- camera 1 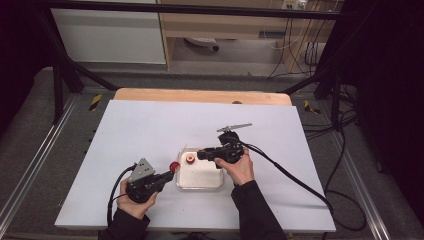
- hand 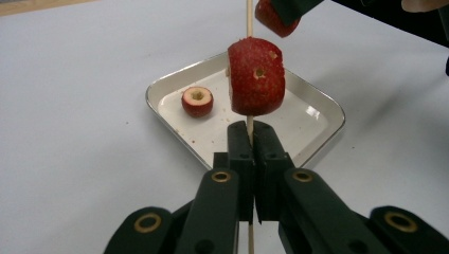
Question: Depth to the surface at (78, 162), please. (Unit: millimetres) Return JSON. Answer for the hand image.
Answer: {"estimate_mm": 176}

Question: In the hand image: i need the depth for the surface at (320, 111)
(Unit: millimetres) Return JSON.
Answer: {"estimate_mm": 241}

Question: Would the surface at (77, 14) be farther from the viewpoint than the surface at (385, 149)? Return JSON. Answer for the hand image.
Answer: {"estimate": true}

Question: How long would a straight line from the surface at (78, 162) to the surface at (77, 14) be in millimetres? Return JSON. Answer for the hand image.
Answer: {"estimate_mm": 258}

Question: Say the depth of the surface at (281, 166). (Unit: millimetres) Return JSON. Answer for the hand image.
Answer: {"estimate_mm": 71}

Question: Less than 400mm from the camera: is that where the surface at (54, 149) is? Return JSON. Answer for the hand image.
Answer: {"estimate": true}

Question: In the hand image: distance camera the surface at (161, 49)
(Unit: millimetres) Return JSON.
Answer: {"estimate_mm": 289}

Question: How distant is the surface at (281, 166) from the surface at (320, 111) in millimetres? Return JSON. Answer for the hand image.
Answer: {"estimate_mm": 191}

